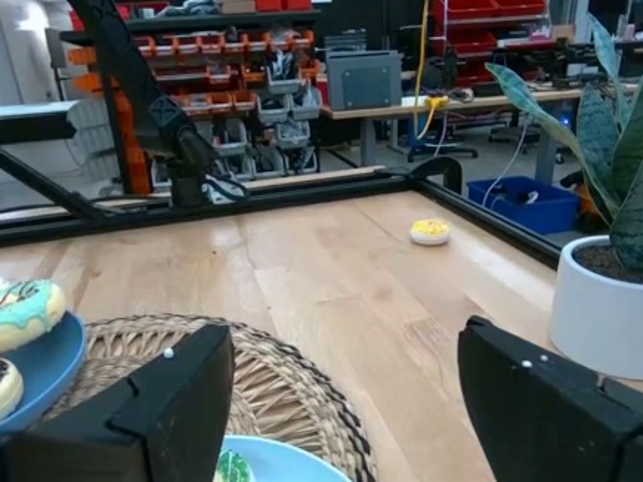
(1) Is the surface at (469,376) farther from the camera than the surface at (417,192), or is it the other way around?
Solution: The surface at (417,192)
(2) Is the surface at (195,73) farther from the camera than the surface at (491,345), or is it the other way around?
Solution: The surface at (195,73)
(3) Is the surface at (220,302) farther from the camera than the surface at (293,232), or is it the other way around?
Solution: The surface at (293,232)
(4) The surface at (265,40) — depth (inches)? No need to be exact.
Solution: 84 inches
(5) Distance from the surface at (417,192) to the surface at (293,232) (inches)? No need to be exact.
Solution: 10 inches
